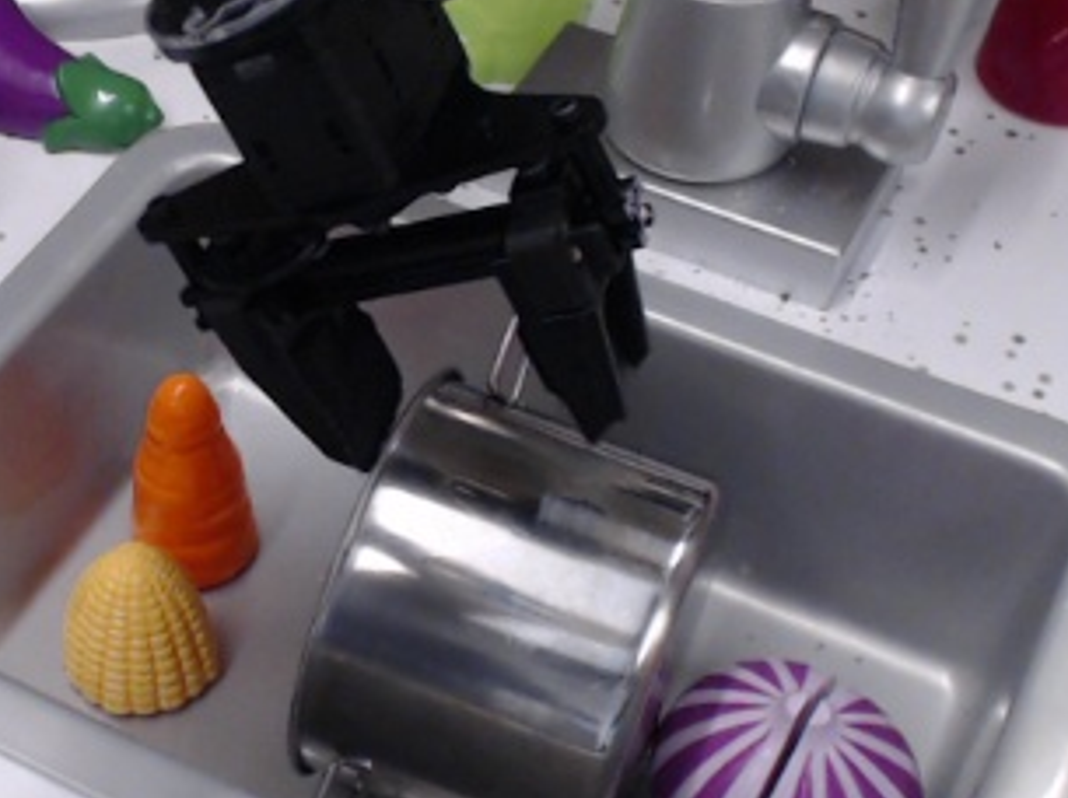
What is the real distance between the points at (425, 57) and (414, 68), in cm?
0.5
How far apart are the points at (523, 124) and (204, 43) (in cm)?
6.1
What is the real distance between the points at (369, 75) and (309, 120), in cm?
1.4
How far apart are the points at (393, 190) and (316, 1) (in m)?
0.041
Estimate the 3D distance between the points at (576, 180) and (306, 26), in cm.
6.0
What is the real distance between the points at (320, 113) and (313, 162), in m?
0.012
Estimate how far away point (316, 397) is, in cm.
43.2
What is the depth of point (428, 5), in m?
0.410
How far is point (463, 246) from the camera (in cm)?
40.3
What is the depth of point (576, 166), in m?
0.383
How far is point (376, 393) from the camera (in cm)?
45.1
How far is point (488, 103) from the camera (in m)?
0.398
